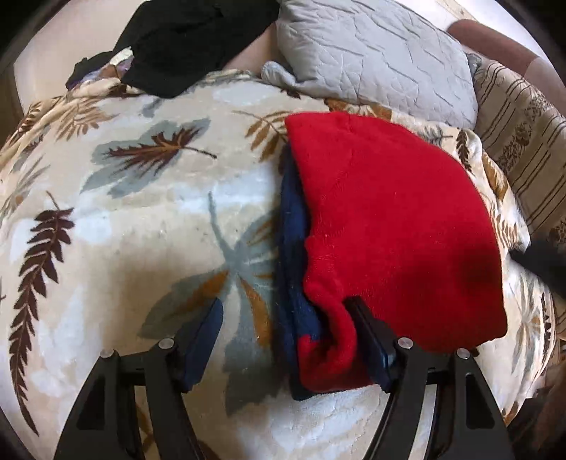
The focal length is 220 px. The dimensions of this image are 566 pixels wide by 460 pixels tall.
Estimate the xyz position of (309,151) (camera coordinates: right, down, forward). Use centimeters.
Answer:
(1.9, -6.7, 15.0)

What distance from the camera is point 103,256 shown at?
4.57 inches

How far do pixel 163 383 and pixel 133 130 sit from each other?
0.274 meters

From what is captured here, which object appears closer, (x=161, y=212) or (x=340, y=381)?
(x=340, y=381)

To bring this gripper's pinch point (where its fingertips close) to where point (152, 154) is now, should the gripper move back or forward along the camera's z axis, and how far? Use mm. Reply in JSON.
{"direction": "forward", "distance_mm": 47}

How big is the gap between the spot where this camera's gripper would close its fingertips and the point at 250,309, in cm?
2.1

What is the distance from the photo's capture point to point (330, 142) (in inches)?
6.13

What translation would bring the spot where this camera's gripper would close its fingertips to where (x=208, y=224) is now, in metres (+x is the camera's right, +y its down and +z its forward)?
(-0.052, -0.048, 0.017)

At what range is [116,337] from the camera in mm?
94

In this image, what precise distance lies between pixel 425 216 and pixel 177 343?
0.155m

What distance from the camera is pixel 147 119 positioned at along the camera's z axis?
0.210 meters

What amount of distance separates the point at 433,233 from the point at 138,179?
0.234m

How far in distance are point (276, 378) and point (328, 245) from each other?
79 mm

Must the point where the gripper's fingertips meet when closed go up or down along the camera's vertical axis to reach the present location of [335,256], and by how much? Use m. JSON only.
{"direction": "up", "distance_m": 0.028}

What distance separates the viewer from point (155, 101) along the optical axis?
0.237 metres

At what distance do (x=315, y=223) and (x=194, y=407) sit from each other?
0.409 feet

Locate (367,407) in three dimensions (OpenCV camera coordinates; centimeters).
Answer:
(5.0, 9.8, 9.6)

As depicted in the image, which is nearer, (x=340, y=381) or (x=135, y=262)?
(x=340, y=381)

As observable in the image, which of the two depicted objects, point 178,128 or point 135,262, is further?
point 178,128

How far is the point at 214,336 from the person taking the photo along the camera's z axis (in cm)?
9.4

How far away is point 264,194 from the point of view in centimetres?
17.2

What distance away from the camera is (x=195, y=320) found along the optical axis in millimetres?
87

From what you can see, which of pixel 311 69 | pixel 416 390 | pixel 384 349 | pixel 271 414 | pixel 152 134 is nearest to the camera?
pixel 416 390

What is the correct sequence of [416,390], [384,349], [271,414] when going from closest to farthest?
[416,390], [384,349], [271,414]

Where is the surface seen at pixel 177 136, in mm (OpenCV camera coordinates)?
(-114, -115, 197)

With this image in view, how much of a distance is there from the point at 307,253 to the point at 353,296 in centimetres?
3.3

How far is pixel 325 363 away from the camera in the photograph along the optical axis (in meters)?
0.085
